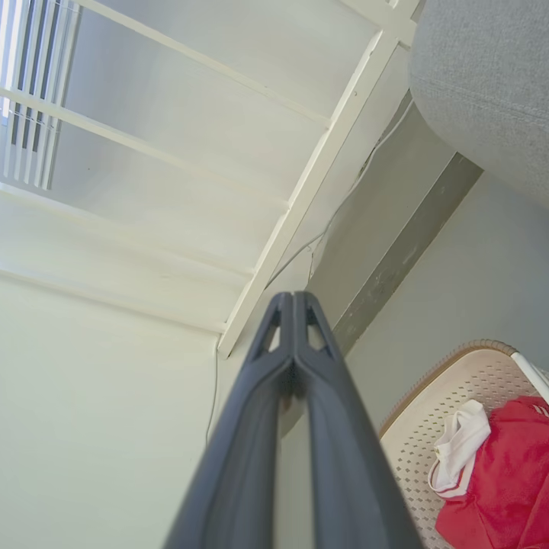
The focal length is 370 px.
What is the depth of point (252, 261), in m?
1.071
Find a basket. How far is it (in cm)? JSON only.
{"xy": [486, 372], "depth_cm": 43.4}
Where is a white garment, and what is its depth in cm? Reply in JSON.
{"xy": [459, 443], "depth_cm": 42.3}
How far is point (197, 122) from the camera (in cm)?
86.3
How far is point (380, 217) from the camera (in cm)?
80.1
